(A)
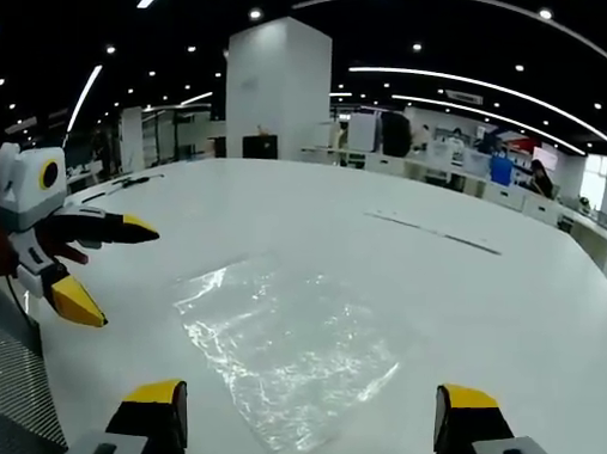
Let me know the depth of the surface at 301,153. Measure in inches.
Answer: ~106.1 inches
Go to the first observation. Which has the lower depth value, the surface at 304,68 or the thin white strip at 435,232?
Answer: the thin white strip at 435,232
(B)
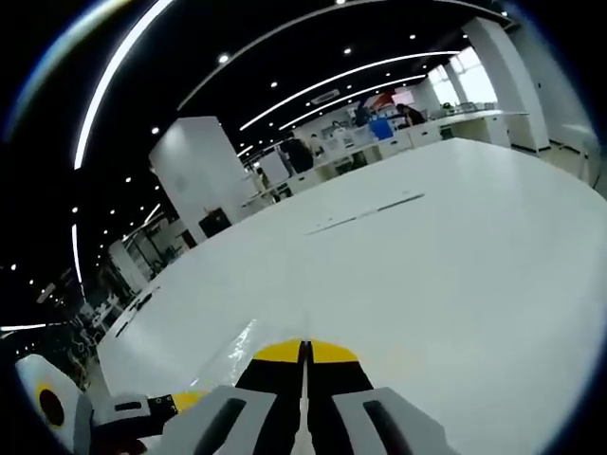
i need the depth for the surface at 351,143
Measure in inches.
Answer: ~82.2 inches
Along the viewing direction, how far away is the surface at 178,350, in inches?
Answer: ~11.8 inches
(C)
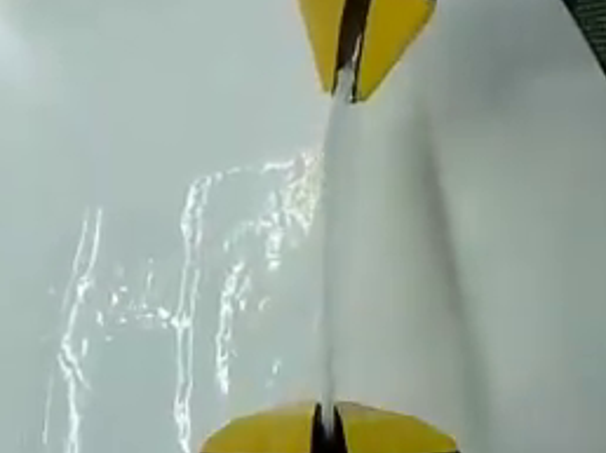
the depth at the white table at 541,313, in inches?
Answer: ~6.6 inches
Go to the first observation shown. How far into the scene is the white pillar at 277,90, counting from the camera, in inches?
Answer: ~92.8 inches
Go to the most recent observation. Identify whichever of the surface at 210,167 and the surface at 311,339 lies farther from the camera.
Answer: the surface at 210,167
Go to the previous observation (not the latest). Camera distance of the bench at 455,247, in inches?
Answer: ~8.6 inches
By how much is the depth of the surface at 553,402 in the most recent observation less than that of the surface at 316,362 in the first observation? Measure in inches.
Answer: 1.1 inches
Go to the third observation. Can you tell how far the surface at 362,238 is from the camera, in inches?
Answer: ~8.3 inches
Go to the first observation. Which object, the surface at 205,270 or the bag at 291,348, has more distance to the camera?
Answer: the surface at 205,270
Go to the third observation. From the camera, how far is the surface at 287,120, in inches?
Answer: ~10.4 inches
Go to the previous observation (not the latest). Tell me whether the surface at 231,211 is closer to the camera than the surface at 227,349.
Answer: no
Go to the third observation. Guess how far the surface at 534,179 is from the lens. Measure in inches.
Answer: ~7.5 inches
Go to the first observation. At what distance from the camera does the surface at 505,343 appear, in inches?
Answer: ~7.1 inches
